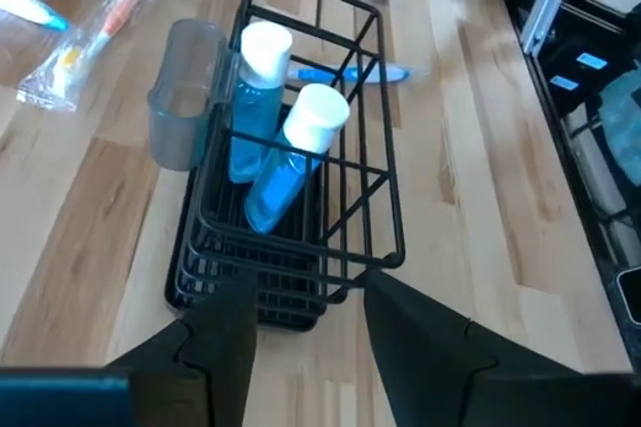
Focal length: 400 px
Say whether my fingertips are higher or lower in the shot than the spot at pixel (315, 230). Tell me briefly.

In the shot, the fingertips appear lower than the spot at pixel (315, 230).

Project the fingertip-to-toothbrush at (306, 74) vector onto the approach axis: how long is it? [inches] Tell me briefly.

Still 9.7 inches.

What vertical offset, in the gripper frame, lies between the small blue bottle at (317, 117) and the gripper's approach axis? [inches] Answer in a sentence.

Nudge it 1.6 inches up.

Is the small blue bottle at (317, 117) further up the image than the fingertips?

Yes.

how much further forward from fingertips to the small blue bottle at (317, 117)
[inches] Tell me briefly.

2.7 inches or so.

